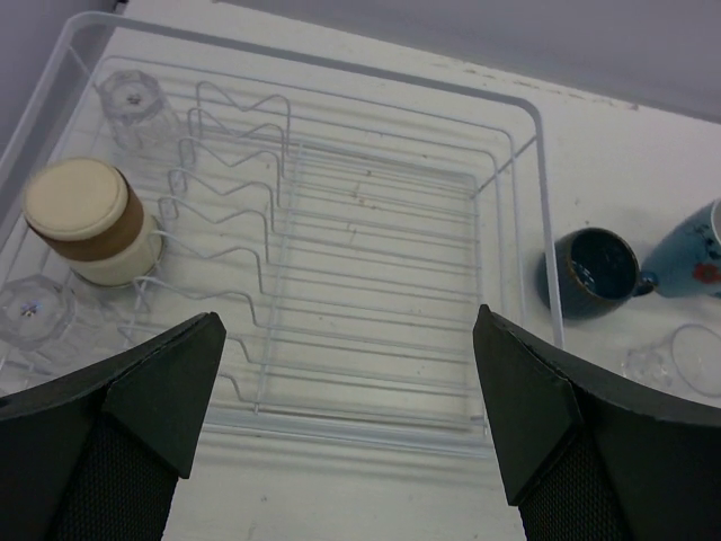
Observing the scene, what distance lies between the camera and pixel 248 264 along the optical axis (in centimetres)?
41.2

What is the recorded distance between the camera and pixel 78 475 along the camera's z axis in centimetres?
7.9

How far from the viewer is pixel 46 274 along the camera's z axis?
1.235 feet

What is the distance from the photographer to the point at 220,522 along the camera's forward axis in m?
0.331

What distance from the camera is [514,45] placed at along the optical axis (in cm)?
56.8

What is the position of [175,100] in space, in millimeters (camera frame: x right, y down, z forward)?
(-207, -186, 468)

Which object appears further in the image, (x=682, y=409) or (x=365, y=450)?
(x=365, y=450)

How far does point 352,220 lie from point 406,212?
59 mm

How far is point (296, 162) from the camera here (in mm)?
463

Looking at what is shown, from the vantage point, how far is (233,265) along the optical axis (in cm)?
40.9

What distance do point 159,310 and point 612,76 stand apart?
0.631 metres

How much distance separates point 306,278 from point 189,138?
7.45 inches

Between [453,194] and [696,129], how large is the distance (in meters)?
0.389

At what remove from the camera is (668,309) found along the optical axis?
1.553 ft

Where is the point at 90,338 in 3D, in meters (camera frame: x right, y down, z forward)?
(-0.229, 0.053, 0.359)

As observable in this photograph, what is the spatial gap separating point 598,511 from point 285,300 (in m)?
0.354

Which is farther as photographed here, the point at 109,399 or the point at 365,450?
the point at 365,450

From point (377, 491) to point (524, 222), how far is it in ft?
1.031

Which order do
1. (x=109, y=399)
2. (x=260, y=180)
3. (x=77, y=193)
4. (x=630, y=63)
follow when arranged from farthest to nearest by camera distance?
(x=630, y=63)
(x=260, y=180)
(x=77, y=193)
(x=109, y=399)

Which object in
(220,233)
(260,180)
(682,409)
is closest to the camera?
(682,409)

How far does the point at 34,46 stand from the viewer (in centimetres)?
42.3

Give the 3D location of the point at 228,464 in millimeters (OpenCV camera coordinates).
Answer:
(-111, 151, 347)

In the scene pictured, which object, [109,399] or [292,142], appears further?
[292,142]
